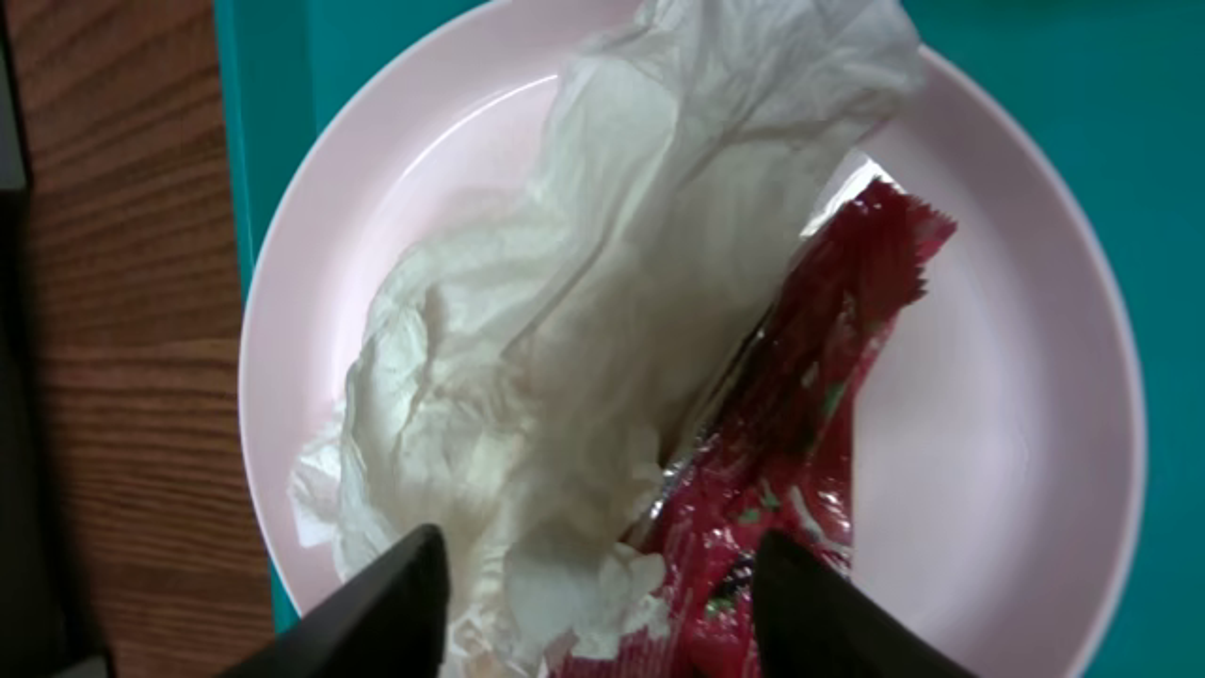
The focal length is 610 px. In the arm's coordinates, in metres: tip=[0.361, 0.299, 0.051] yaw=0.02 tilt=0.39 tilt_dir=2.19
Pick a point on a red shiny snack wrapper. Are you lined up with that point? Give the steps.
Red shiny snack wrapper: at (772, 432)
Going straight down, the gripper lands at: (600, 551)
Offset right in the picture ≈ 0.027 m
Offset up in the picture ≈ 0.016 m
Picture right, in the arm's axes = (cos(yaw), sin(yaw)) = (cos(0.02), sin(0.02)) = (1.000, 0.020)
Picture up, in the arm's axes = (-sin(yaw), cos(yaw)) = (-0.020, 1.000)
Move = offset right × picture right + offset up × picture up = 0.027 × (1.000, 0.020) + 0.016 × (-0.020, 1.000) = (0.027, 0.017) m
Target = tip + move = (0.361, 0.299) + (0.027, 0.017) = (0.388, 0.316) m
Distance to move = √(0.027² + 0.017²) = 0.032 m
Lined up (within 0.02 m)? 0.032 ≥ 0.02, so no
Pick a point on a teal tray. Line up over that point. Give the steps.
Teal tray: at (1085, 64)
Going straight down, the gripper lands at: (600, 551)
Offset right in the picture ≈ 0.088 m
Offset up in the picture ≈ 0.087 m
Picture right, in the arm's axes = (cos(yaw), sin(yaw)) = (cos(0.02), sin(0.02)) = (1.000, 0.020)
Picture up, in the arm's axes = (-sin(yaw), cos(yaw)) = (-0.020, 1.000)
Move = offset right × picture right + offset up × picture up = 0.088 × (1.000, 0.020) + 0.087 × (-0.020, 1.000) = (0.086, 0.089) m
Target = tip + move = (0.361, 0.299) + (0.086, 0.089) = (0.447, 0.388) m
Distance to move = √(0.086² + 0.089²) = 0.124 m
Lined up before the move (within 0.02 m)? 0.124 ≥ 0.02, so no
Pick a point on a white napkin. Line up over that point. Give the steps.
White napkin: at (562, 313)
Going straight down, the gripper lands at: (600, 551)
Offset right in the picture ≈ -0.008 m
Offset up in the picture ≈ 0.037 m
Picture right, in the arm's axes = (cos(yaw), sin(yaw)) = (cos(0.02), sin(0.02)) = (1.000, 0.020)
Picture up, in the arm's axes = (-sin(yaw), cos(yaw)) = (-0.020, 1.000)
Move = offset right × picture right + offset up × picture up = -0.008 × (1.000, 0.020) + 0.037 × (-0.020, 1.000) = (-0.009, 0.037) m
Target = tip + move = (0.361, 0.299) + (-0.009, 0.037) = (0.352, 0.336) m
Distance to move = √((-0.009)² + 0.037²) = 0.038 m
Lined up before the move (within 0.02 m)? 0.038 ≥ 0.02, so no
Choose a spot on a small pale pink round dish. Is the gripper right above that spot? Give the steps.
Small pale pink round dish: at (1002, 413)
Going straight down, the gripper lands at: (600, 551)
Offset right in the picture ≈ 0.074 m
Offset up in the picture ≈ 0.017 m
Picture right, in the arm's axes = (cos(yaw), sin(yaw)) = (cos(0.02), sin(0.02)) = (1.000, 0.020)
Picture up, in the arm's axes = (-sin(yaw), cos(yaw)) = (-0.020, 1.000)
Move = offset right × picture right + offset up × picture up = 0.074 × (1.000, 0.020) + 0.017 × (-0.020, 1.000) = (0.074, 0.018) m
Target = tip + move = (0.361, 0.299) + (0.074, 0.018) = (0.435, 0.317) m
Distance to move = √(0.074² + 0.018²) = 0.076 m
Lined up (within 0.02 m)? 0.076 ≥ 0.02, so no
